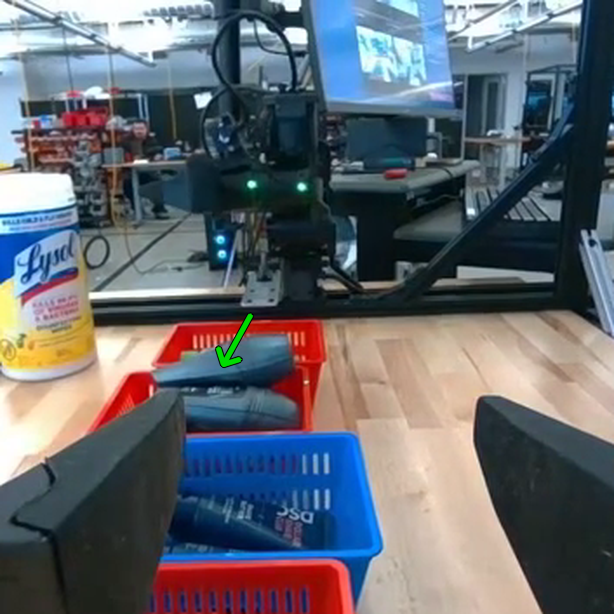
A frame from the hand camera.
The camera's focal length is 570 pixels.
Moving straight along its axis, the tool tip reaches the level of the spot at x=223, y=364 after 331 millimetres.
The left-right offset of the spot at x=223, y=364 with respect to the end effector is 58 millimetres left.
